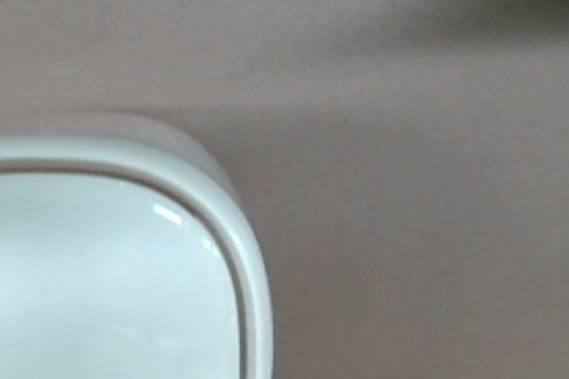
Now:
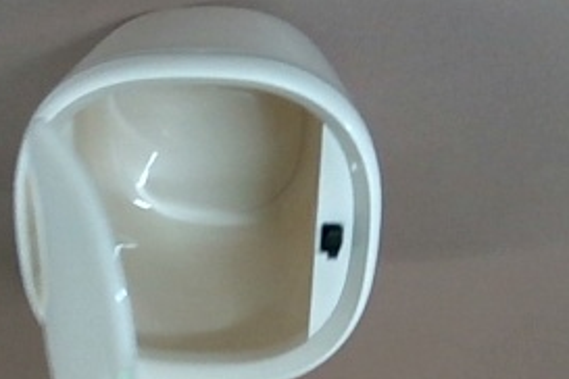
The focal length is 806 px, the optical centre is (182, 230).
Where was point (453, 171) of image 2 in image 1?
[373, 314]
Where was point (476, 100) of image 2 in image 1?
[396, 235]
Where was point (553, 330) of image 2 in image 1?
out of view
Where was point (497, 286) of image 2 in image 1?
out of view
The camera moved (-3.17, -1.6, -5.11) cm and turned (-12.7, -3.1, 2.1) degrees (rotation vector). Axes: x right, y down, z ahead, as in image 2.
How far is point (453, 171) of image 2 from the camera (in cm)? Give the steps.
In image 1: (373, 314)
Lens distortion: small
With the camera's turn undone = (373, 314) rotated by (12.7, 3.1, -2.1) degrees = (420, 126)
Disparity in y = 126 - 171 = -45 px
Pixels from centre = 126 - 230 = -104 px
Depth = (focal length · move down - pixels from centre · move ahead) / disparity = (806 · (-1.6) - (-104) · (-5.11)) / (-45) = (-1289.6 - 531.44) / (-45) = -1821.04 / (-45) = 40.5 cm
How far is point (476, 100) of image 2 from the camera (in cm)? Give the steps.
In image 1: (396, 235)
Lens distortion: small
With the camera's turn undone = (396, 235) rotated by (12.7, 3.1, -2.1) degrees = (446, 43)
Disparity in y = 43 - 100 = -57 px
Pixels from centre = 43 - 230 = -187 px
Depth = (focal length · move down - pixels from centre · move ahead) / disparity = (806 · (-1.6) - (-187) · (-5.11)) / (-57) = (-1289.6 - 955.57) / (-57) = -2245.17 / (-57) = 39.4 cm
